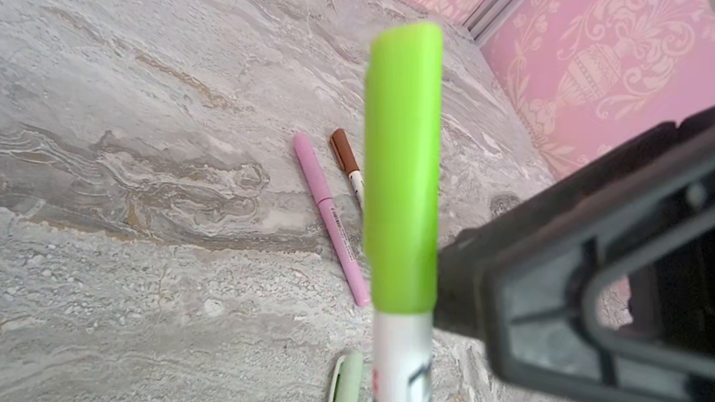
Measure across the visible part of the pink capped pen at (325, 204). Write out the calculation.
Actual span: about 13.9 cm
Edges: (297, 132), (365, 305)
Span in pixels = sqrt((365 - 297)^2 + (305 - 132)^2) = 186 px
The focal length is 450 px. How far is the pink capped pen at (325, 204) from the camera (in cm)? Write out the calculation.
Depth = focal length * actual span / span in pixels = 450 * 13.9 / 186 = 33.6 cm
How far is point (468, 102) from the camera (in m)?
0.630
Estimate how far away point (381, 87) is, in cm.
6.8
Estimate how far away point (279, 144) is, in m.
0.351
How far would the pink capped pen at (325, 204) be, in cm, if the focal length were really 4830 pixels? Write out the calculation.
Depth = focal length * actual span / span in pixels = 4830 * 13.9 / 186 = 361.0 cm
